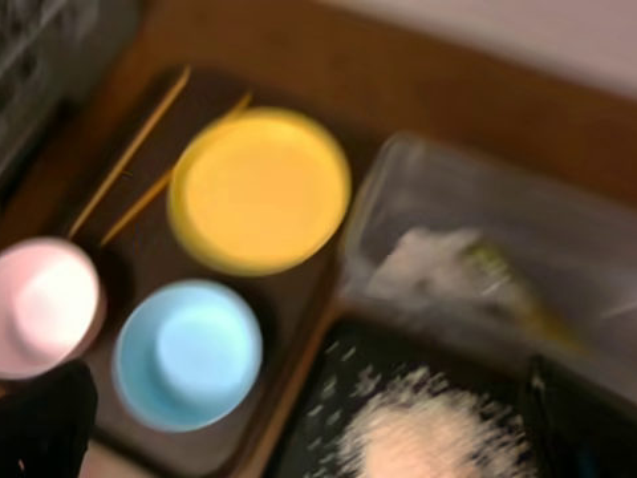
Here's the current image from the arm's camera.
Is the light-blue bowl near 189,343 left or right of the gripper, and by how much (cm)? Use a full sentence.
For the fingers to line up with the light-blue bowl near 189,343, the hand should shift 10.4 cm left.
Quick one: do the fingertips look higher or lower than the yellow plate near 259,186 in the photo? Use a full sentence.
The fingertips are lower in the photo.
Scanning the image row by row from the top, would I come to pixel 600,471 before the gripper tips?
No.
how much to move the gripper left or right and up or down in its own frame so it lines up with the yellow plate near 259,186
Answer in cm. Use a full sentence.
To line the gripper up with the yellow plate near 259,186 in its own frame, it should move 4.5 cm left and 7.4 cm down.
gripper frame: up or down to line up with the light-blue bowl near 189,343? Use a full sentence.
For pointing at the light-blue bowl near 189,343, the required vertical shift in the tool frame is down.
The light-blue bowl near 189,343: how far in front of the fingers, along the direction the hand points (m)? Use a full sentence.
Moving straight along its axis, the tool tip reaches the level of the light-blue bowl near 189,343 after 0.253 m.
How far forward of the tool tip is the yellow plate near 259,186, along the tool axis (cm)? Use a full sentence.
Only counting the approach direction, the yellow plate near 259,186 is forward of the fingertip plane by 37.8 cm.
